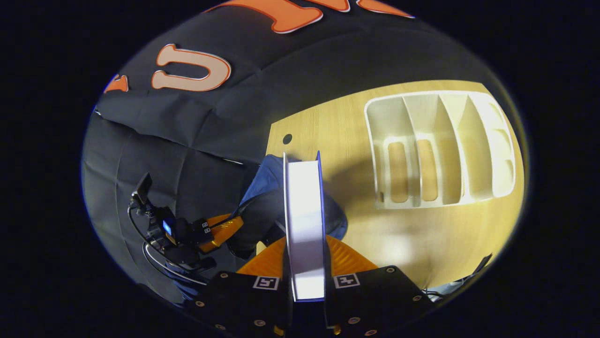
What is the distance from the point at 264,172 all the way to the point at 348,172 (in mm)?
285

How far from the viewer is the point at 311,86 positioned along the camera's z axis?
0.44m

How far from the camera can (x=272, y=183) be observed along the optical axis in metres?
0.50

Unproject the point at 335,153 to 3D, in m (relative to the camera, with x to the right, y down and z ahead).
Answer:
(0.119, -0.076, 0.511)

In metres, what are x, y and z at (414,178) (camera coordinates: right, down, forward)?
(0.303, 0.017, 0.319)

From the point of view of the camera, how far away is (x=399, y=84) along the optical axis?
37.1cm

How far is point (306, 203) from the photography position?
12.7 cm

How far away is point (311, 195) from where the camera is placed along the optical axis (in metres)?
0.13

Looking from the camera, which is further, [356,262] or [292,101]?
[292,101]

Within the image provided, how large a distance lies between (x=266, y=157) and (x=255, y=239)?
0.32 meters

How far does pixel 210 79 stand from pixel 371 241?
755mm

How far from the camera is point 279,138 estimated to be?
0.72 m

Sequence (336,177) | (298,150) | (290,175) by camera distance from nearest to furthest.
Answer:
1. (290,175)
2. (336,177)
3. (298,150)

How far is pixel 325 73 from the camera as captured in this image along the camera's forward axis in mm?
373

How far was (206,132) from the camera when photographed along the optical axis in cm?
65.2

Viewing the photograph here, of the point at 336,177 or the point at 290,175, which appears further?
the point at 336,177

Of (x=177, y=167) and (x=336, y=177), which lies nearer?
(x=336, y=177)

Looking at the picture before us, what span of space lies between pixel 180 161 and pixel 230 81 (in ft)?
2.07

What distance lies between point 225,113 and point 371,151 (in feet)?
2.10

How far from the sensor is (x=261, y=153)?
36.94 inches

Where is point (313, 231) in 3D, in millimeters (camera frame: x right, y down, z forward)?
(11, 57, 120)

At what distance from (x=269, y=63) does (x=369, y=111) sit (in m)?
0.31

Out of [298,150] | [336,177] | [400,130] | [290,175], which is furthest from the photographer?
[298,150]
